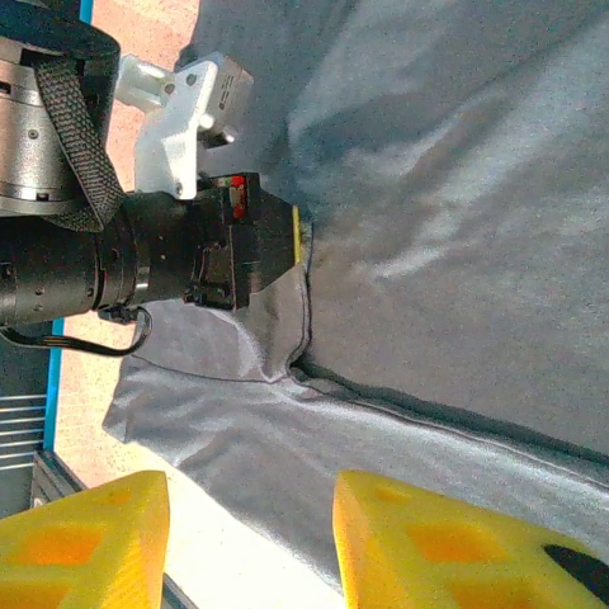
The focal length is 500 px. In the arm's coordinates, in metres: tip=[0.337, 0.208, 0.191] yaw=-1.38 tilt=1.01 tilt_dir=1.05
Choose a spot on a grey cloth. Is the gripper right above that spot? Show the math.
Grey cloth: pixel (459, 140)
Spot straight below the gripper: (581, 423)
Offset right in the image ≈ -0.041 m
Offset up in the image ≈ 0.138 m
Image right, in the arm's axes = (cos(yaw), sin(yaw)) = (cos(-1.38), sin(-1.38)) = (0.190, -0.982)
Image up, in the arm's axes = (-sin(yaw), cos(yaw)) = (0.982, 0.190)
Move = offset right * image right + offset up * image up = -0.041 * (0.190, -0.982) + 0.138 * (0.982, 0.190) = (0.128, 0.066) m
Target = tip + move = (0.337, 0.208) + (0.128, 0.066) = (0.465, 0.274) m
Length of the move = sqrt(0.128^2 + 0.066^2) = 0.144 m
Lined up (within 0.02 m)? 0.144 >= 0.02, so no
